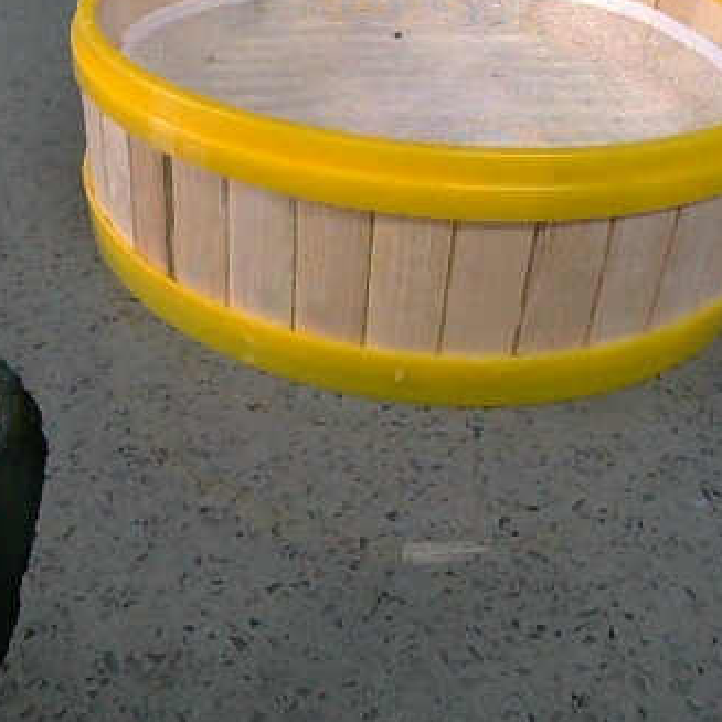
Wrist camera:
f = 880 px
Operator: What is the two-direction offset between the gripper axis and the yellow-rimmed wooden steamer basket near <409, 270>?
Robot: 1.0 cm right and 3.1 cm down.
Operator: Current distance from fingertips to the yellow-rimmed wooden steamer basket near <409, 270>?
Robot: 9.4 cm.
